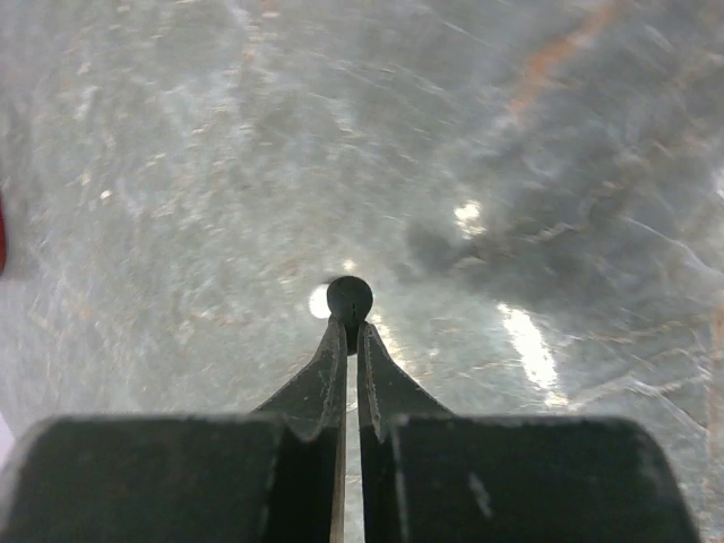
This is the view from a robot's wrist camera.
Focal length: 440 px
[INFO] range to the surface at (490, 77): 13.7 cm.
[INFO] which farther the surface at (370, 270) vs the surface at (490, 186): The surface at (370, 270).
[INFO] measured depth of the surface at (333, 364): 10.4 cm.
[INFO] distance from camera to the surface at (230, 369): 27.1 cm.
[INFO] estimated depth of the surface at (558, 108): 12.9 cm.
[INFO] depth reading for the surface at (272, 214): 20.9 cm.
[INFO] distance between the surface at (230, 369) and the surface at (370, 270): 13.3 cm.
